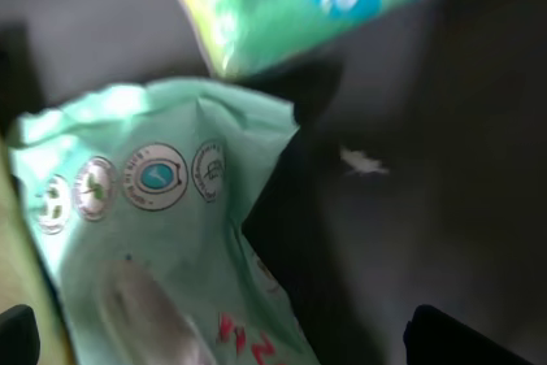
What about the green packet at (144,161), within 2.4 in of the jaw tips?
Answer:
Yes
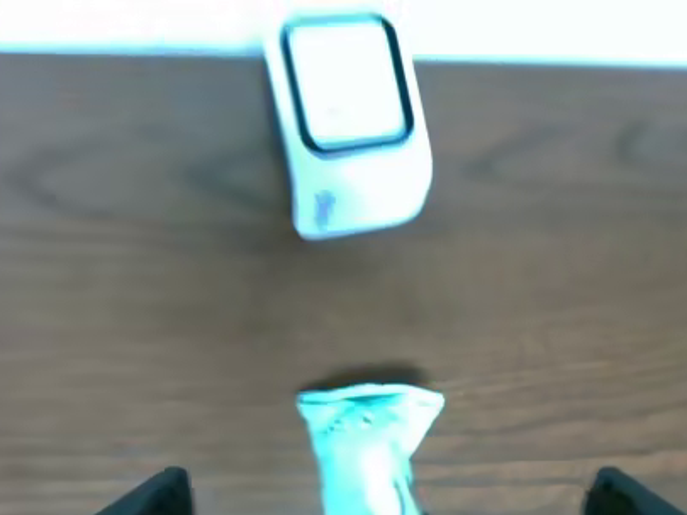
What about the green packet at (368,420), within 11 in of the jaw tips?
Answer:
Yes
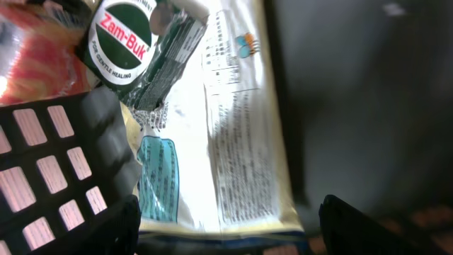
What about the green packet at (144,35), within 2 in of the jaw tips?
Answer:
No
